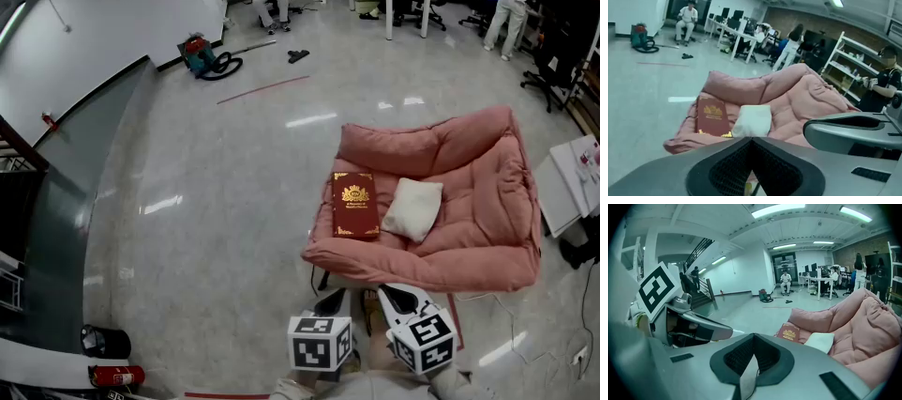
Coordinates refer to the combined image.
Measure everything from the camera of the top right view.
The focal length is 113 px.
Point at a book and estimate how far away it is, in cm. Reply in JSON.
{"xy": [712, 117], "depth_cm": 55.1}
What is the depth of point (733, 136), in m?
0.559
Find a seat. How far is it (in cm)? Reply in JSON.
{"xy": [798, 101], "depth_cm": 59.7}
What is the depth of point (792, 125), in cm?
52.7
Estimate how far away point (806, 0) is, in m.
3.394
